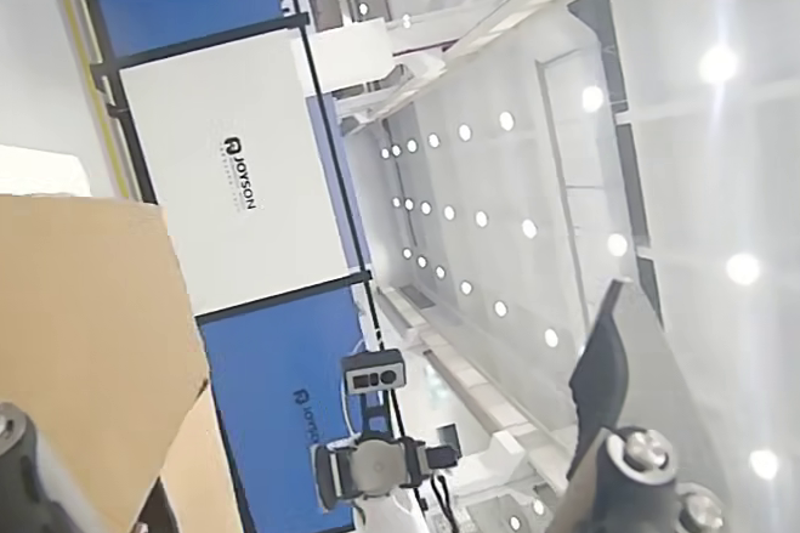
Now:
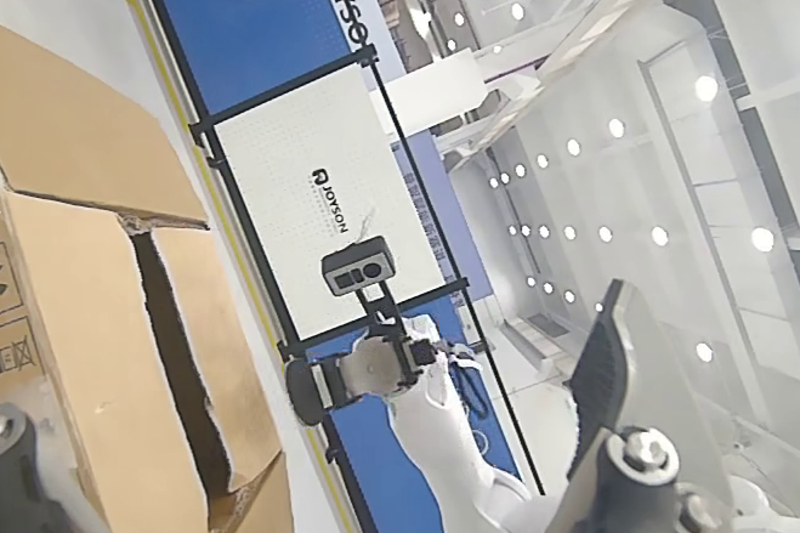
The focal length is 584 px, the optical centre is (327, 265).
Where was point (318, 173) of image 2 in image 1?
[231, 141]
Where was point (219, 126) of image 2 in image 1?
[125, 72]
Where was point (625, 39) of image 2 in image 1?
[528, 38]
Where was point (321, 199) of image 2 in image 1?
[230, 170]
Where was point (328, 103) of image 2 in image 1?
[249, 68]
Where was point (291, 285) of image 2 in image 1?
[188, 256]
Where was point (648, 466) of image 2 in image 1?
on the gripper
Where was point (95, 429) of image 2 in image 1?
out of view
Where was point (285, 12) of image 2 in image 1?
out of view
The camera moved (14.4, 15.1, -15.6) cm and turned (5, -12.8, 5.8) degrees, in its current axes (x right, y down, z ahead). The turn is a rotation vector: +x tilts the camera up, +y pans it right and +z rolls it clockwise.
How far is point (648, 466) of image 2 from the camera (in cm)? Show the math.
Match in image 1: it moves with the camera, so can't triangulate
Estimated depth ≈ 7.6 cm
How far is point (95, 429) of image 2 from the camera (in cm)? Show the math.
Match in image 1: out of view, so can't triangulate
Estimated depth ≈ 28.4 cm
